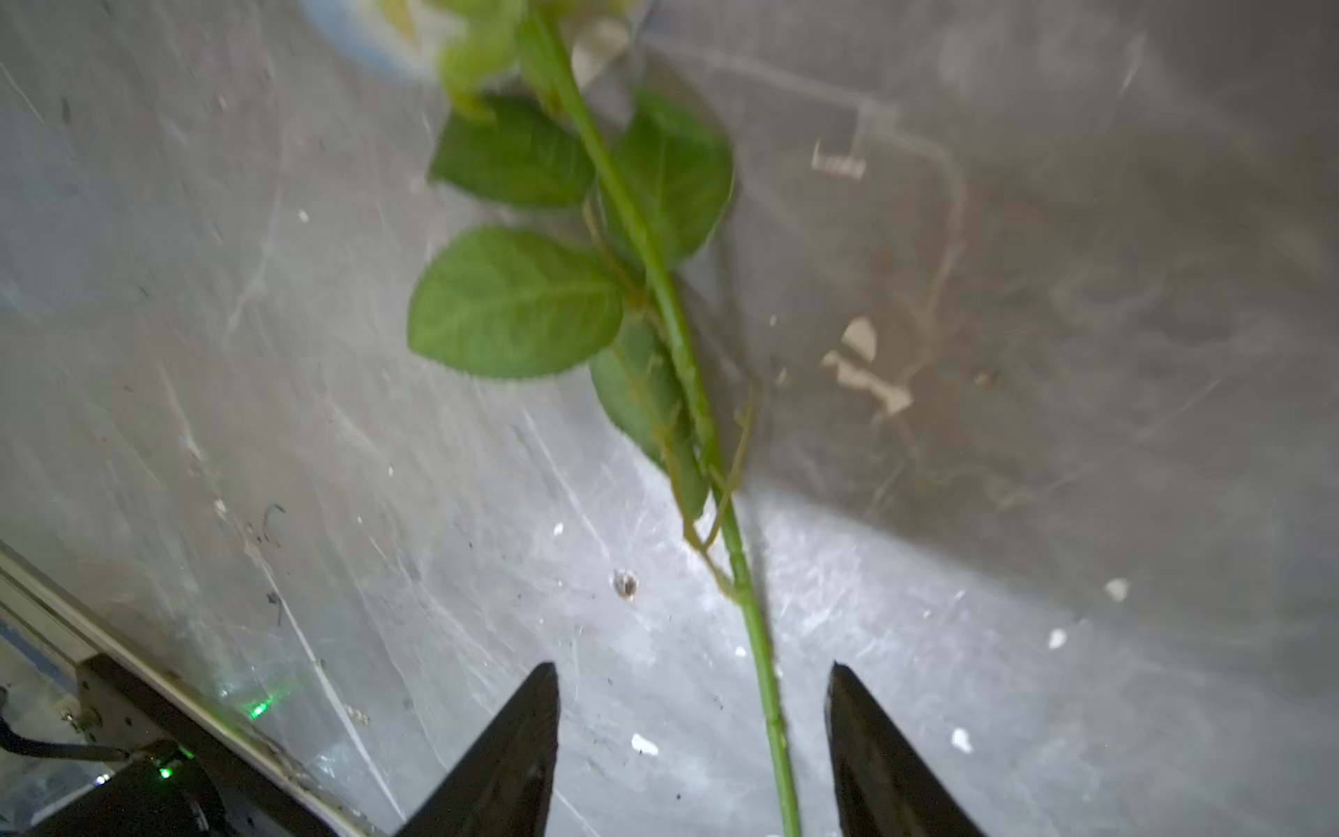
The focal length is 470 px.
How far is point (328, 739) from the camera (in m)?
0.23
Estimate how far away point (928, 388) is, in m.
0.12
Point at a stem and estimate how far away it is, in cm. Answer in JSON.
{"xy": [537, 33], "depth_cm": 10.4}
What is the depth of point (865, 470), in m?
0.12
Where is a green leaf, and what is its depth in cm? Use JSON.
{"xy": [518, 300], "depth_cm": 10.2}
